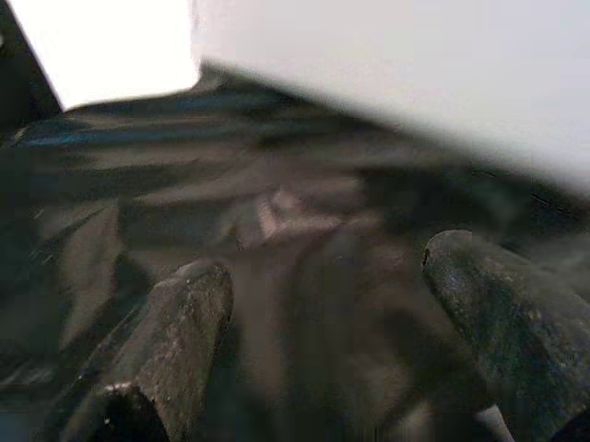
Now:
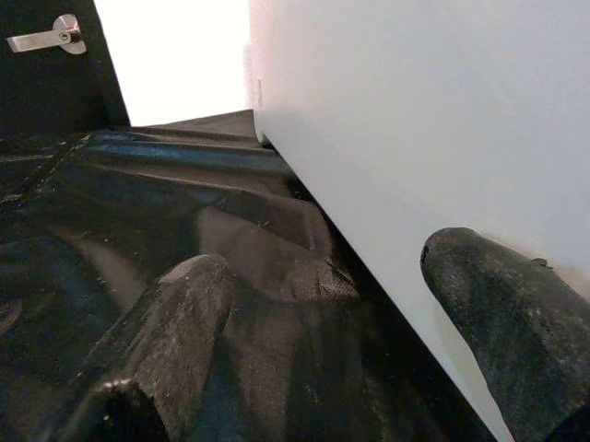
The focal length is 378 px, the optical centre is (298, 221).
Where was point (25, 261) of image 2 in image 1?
out of view
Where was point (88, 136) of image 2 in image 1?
[21, 132]
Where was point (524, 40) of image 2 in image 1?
out of view
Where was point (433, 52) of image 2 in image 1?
out of view
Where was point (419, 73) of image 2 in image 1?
out of view
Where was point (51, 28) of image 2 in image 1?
out of view
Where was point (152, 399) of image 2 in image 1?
on the gripper
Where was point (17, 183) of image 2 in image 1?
out of view
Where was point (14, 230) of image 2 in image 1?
out of view
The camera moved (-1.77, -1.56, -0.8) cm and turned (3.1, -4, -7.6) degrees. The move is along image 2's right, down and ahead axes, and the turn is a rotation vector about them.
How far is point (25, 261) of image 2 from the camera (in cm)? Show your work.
Same point in image 1: out of view, so can't triangulate
Depth by eye ≈ 26.1 cm
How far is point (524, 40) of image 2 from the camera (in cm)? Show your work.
Same point in image 1: out of view, so can't triangulate
Depth by eye ≈ 9.2 cm
